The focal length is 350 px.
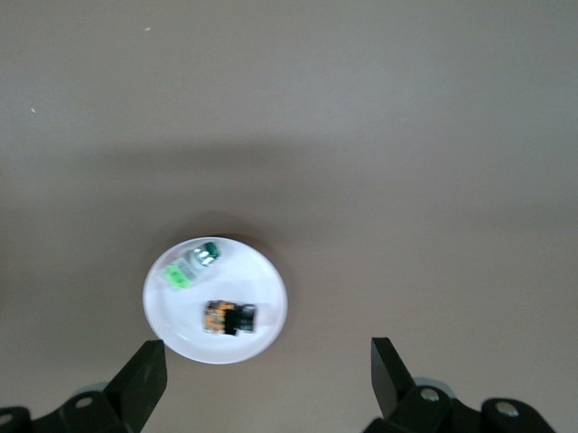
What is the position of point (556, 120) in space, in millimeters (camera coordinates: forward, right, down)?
(420, 323, -119)

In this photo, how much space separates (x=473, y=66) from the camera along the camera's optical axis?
40.3cm

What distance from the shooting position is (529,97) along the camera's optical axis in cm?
41.3

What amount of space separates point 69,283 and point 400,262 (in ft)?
1.462

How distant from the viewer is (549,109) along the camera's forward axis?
417mm

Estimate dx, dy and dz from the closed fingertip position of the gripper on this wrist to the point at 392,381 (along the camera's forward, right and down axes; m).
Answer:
(-0.049, 0.044, -0.005)

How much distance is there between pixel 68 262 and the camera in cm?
45.9

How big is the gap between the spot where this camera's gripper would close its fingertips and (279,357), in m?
0.365

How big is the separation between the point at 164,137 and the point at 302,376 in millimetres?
381

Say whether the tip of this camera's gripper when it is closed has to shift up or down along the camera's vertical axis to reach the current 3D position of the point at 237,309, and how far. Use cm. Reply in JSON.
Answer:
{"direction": "down", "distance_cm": 6.2}

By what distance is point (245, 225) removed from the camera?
0.449m

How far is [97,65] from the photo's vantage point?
0.397 metres

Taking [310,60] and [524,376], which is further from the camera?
[524,376]

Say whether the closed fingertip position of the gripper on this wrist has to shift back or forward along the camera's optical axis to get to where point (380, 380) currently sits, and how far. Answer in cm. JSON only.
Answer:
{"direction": "back", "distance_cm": 3.3}

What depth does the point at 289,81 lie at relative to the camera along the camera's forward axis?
40.5cm

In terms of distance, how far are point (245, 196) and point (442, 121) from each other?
257 mm

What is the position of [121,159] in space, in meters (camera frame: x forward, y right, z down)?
(0.425, -0.207, -0.072)

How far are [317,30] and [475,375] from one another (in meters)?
0.523

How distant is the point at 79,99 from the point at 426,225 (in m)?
0.453

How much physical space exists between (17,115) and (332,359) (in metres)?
0.512

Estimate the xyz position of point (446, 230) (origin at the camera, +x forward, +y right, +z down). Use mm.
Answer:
(454, 203, 16)

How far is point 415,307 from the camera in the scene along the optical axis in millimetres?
482

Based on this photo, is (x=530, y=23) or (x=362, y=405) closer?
(x=530, y=23)

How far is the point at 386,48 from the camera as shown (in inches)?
15.63
